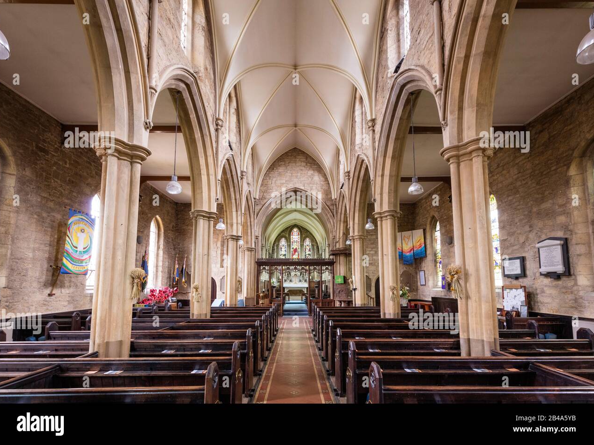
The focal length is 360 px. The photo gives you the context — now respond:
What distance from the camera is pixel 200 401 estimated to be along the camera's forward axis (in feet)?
9.49

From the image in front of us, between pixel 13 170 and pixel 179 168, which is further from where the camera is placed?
pixel 179 168

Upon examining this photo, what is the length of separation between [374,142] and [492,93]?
18.3 feet

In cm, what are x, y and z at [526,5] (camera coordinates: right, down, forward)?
(346, -327, 540)

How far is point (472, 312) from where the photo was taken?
544 cm

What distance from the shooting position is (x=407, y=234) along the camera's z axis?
20.2 metres

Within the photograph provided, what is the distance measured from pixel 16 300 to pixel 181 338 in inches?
189

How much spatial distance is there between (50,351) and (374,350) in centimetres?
489

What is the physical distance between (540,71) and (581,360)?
653 cm

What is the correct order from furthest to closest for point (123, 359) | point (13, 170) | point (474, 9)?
point (13, 170)
point (474, 9)
point (123, 359)

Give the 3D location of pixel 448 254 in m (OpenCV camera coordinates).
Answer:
(6.79, 1.43, 16.03)

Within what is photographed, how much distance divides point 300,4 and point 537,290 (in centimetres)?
1133

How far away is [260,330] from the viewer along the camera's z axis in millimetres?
7280

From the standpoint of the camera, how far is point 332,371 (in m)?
6.72

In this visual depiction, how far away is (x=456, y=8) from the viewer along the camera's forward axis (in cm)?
587

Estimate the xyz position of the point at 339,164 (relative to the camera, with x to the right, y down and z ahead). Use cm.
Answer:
(233, -320, 1974)

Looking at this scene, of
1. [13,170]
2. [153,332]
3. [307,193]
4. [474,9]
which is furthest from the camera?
[307,193]

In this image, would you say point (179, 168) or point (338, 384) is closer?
point (338, 384)

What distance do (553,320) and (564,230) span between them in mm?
2230

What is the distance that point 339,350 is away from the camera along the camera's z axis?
5.58m

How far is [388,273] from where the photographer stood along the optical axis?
9.98 m

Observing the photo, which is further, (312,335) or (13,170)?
(312,335)

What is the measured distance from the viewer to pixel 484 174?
5588 millimetres
